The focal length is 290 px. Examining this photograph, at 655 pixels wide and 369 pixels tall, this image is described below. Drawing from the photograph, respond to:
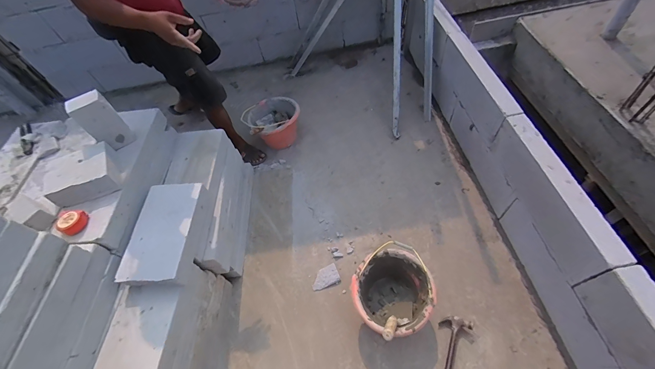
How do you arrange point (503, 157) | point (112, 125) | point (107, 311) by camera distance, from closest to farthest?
point (107, 311) → point (112, 125) → point (503, 157)

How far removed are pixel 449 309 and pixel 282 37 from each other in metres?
2.022

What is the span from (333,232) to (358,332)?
0.445 m

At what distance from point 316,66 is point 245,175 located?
105.7cm

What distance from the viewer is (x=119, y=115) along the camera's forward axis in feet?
3.642

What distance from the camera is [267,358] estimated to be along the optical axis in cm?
115.3

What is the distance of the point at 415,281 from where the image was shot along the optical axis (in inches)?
45.00

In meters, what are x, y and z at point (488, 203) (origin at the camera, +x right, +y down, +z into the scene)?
(0.773, 0.089, 1.408)

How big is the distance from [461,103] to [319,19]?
1128mm

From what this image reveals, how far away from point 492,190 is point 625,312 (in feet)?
2.160

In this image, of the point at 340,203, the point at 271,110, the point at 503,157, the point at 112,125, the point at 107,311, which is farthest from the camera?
the point at 271,110

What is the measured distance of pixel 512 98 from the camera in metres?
1.177

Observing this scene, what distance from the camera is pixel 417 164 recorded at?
1603mm

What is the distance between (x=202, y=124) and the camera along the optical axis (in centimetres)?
199.5

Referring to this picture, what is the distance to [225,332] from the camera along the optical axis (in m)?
1.191

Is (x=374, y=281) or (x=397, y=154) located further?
(x=397, y=154)

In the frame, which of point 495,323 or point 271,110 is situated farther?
point 271,110

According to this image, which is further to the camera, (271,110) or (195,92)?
(271,110)

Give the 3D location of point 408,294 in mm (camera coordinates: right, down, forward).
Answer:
(331, 451, 1204)

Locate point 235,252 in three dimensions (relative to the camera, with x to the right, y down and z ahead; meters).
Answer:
(-0.404, 0.297, 1.294)

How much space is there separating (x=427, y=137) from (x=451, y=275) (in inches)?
31.85

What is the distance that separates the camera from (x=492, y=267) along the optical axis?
1.254 meters

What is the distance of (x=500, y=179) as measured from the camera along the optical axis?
1.281 metres
